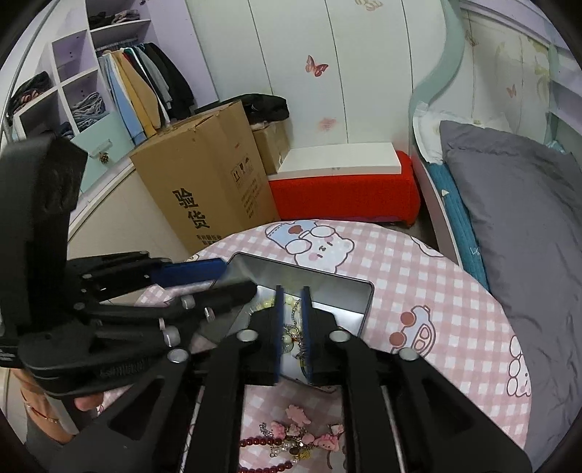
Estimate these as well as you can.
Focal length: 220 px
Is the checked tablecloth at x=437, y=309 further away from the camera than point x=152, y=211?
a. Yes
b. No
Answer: b. No
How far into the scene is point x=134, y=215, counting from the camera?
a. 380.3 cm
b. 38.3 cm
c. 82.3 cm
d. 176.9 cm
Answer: c. 82.3 cm
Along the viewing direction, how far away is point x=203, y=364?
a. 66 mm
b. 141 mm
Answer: a. 66 mm
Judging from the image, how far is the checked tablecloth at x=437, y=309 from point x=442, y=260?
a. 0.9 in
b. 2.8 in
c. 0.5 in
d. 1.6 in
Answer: b. 2.8 in
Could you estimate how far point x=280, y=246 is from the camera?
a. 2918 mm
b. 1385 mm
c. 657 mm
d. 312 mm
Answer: d. 312 mm
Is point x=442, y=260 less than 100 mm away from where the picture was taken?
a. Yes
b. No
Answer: b. No
